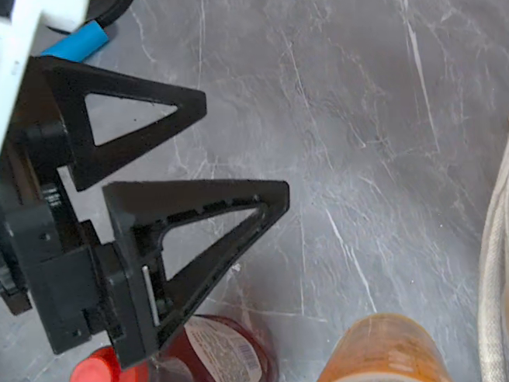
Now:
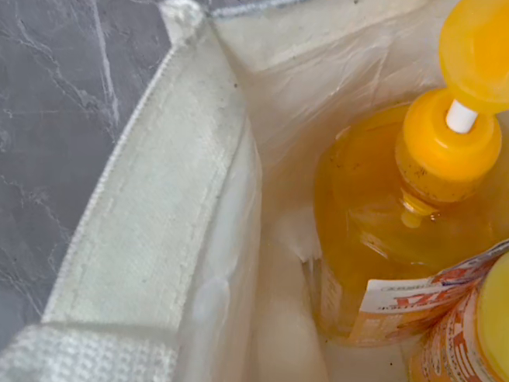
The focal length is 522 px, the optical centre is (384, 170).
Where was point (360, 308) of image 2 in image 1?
out of view
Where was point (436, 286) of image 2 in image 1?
out of view
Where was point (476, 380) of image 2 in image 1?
out of view
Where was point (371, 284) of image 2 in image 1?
out of view
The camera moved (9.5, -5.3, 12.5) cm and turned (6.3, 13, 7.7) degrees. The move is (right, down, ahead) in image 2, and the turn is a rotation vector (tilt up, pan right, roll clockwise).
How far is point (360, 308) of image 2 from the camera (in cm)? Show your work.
Match in image 1: out of view, so can't triangulate
Depth by eye ≈ 23.9 cm
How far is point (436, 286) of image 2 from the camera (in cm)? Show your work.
Match in image 1: out of view, so can't triangulate
Depth by eye ≈ 21.3 cm
